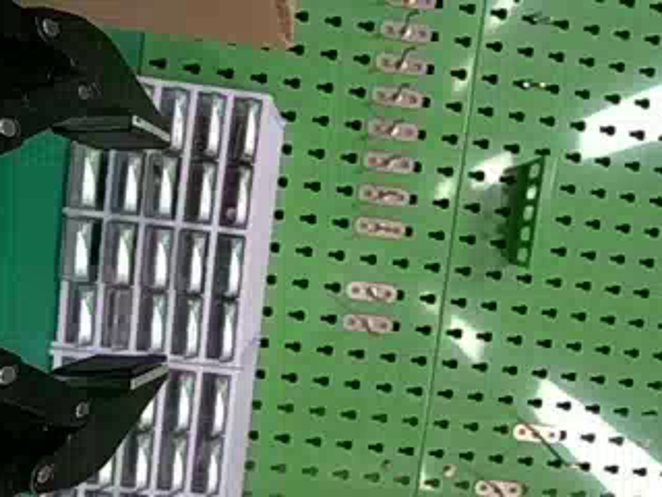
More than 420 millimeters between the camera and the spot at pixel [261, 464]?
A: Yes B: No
A
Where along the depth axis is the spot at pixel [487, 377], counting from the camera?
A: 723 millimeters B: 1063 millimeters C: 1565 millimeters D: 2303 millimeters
A
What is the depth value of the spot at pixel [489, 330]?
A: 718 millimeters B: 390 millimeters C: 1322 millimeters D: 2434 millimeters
A
